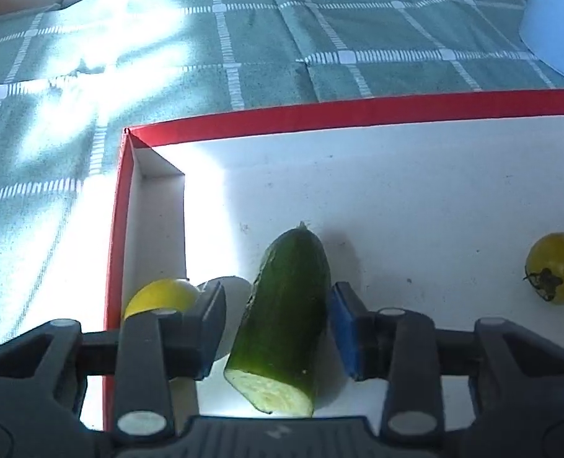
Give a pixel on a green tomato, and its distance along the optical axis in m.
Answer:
(559, 268), 0.181 m

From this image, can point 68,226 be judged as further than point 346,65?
No

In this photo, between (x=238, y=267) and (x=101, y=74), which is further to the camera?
(x=101, y=74)

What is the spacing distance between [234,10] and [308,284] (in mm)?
318

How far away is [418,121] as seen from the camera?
0.828 feet

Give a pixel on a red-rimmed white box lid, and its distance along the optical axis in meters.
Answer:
(416, 108), 0.248 meters

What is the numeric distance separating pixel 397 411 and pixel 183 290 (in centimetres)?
11.4

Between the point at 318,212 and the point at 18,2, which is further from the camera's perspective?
the point at 18,2

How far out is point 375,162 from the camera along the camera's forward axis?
9.88 inches

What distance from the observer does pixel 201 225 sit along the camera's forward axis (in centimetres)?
22.6

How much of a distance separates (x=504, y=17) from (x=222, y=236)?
1.289 ft

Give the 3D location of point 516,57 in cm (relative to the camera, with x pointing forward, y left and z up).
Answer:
(35.5, -21.2, 14.8)

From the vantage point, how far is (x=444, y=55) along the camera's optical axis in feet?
1.128

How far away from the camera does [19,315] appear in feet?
0.621

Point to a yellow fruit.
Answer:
[161,296]

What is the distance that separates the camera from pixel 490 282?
20.6 centimetres

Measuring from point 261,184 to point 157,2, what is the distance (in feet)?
0.848

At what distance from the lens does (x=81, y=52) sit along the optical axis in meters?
0.330

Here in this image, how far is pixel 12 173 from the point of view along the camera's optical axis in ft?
0.805

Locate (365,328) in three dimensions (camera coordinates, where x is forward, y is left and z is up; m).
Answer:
(0.108, -0.020, -0.024)
